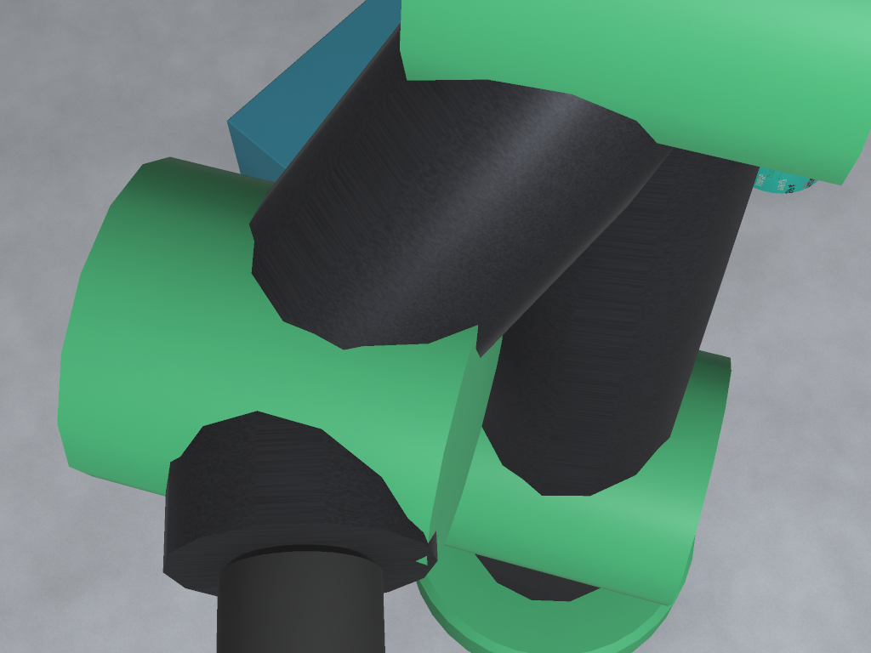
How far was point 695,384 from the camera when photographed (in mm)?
600

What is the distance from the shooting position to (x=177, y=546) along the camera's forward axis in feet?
1.425

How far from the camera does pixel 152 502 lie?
0.778 metres

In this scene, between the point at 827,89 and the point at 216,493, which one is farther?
the point at 216,493

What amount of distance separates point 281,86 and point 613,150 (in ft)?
1.498

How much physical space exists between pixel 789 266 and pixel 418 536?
0.453 meters

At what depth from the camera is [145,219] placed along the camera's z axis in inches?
17.64

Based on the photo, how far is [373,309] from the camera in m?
0.421

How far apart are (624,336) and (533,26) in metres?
0.151

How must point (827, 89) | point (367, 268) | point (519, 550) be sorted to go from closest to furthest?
point (827, 89) → point (367, 268) → point (519, 550)

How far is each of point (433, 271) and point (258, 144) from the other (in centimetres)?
41.0

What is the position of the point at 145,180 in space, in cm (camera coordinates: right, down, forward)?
(-9.1, -4.6, 46.2)

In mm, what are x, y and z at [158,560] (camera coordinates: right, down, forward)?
(-143, 121, 765)

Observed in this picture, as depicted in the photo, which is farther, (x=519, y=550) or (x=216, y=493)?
(x=519, y=550)

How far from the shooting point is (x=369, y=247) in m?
0.414

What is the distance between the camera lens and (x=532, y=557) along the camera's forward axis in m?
0.613

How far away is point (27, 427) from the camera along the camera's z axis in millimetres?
797

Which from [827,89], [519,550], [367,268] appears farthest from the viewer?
[519,550]

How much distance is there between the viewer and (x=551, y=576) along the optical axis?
0.677m

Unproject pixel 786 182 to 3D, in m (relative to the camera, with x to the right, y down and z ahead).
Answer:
(0.198, -0.081, 0.833)

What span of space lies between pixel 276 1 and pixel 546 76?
0.573 metres

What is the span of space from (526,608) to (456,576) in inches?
1.48
